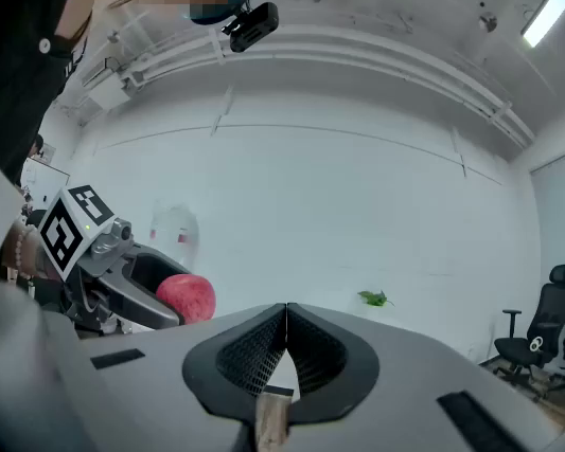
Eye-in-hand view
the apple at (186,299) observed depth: 15.6 cm.
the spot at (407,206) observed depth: 101.8 cm.
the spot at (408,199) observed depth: 102.6 cm.
